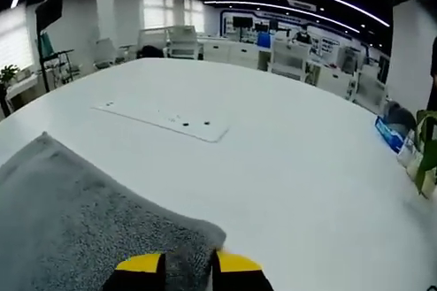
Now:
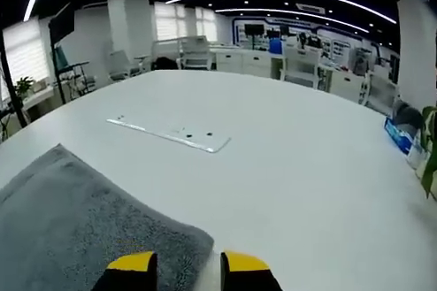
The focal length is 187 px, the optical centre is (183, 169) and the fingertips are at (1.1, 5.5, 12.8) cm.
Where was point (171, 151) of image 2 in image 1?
[165, 140]
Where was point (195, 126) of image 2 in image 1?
[190, 114]
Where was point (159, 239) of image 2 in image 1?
[166, 237]
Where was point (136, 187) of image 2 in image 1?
[133, 179]
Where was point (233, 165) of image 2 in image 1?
[233, 156]
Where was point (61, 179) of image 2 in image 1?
[48, 171]
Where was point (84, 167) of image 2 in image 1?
[72, 157]
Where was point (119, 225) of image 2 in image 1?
[119, 222]
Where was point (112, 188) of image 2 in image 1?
[106, 181]
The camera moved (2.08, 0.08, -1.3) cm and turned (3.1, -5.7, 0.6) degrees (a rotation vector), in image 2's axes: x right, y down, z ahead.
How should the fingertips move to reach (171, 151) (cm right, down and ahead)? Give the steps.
Same point in image 1: (165, 140)
Lens distortion: too large to triangulate
Depth ≈ 27.5 cm
Right of the camera = (x - centre x) × depth / focal length = (171 - 183) × 27.5 / 187 = -1.8 cm
Down from the camera = (y - centre y) × depth / focal length = (151 - 169) × 27.5 / 187 = -2.6 cm
Offset = (right, down, depth) - fingertips = (-1.8, -2.6, 27.5) - (1.1, 5.5, 12.8) = (-2.9, -8.1, 14.7) cm
Between the fingers? no
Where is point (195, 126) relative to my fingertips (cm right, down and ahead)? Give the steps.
Same point in image 1: (190, 114)
Lens distortion: small
Corrected for the turn = (190, 114) rotated by (-3.1, 5.7, -0.6) degrees = (208, 124)
Parallax in x = 208 - 195 = 13 px
Pixels from centre = 208 - 183 = 25 px
Depth = (focal length × move right - pixels from centre × move ahead) / parallax = (187 × 2.08 - 25 × (-1.3)) / 13 = (388.96 - (-32.5)) / 13 = 421.46 / 13 = 32.4 cm
Right of the camera ≈ 2.2 cm
Down from the camera ≈ -7.7 cm
Offset = (right, down, depth) - fingertips = (2.2, -7.7, 32.4) - (1.1, 5.5, 12.8) = (1.1, -13.2, 19.6) cm
Between the fingers? no
